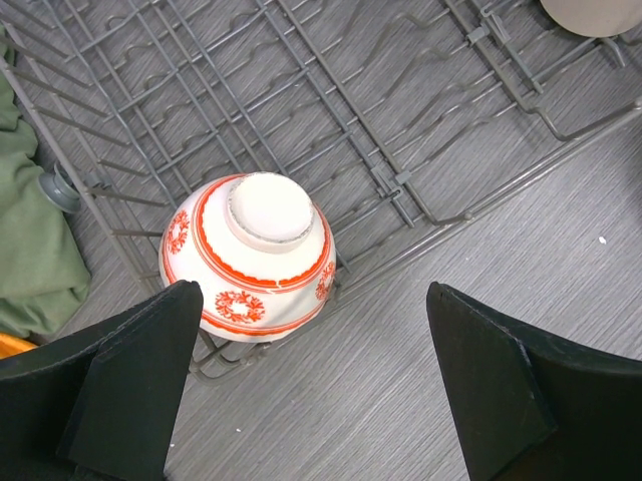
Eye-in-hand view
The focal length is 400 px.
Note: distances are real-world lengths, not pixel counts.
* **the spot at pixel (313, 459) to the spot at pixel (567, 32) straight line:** 370 mm
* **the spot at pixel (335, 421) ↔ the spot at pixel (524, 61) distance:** 303 mm
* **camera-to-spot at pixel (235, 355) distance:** 306 mm
